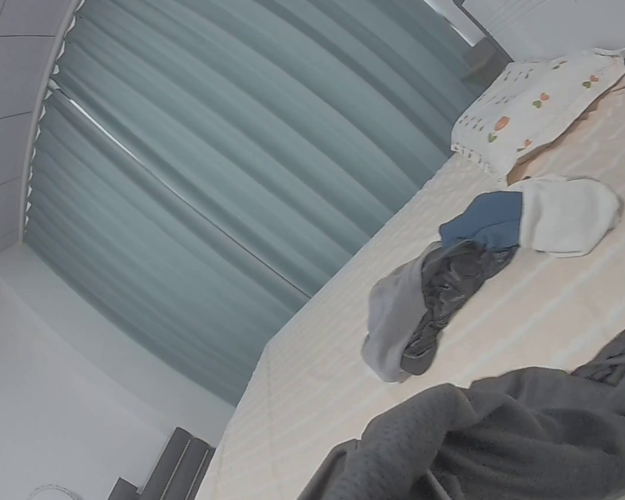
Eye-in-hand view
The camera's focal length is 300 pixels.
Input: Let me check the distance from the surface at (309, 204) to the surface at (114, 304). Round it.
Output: 206 cm
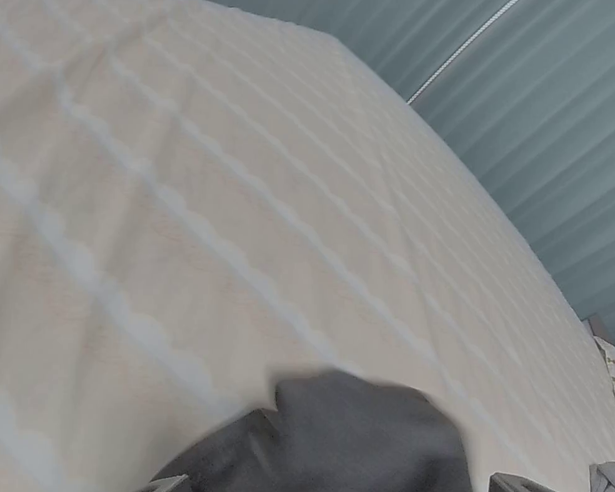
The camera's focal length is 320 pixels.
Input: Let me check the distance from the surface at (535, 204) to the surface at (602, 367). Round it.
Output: 69 cm
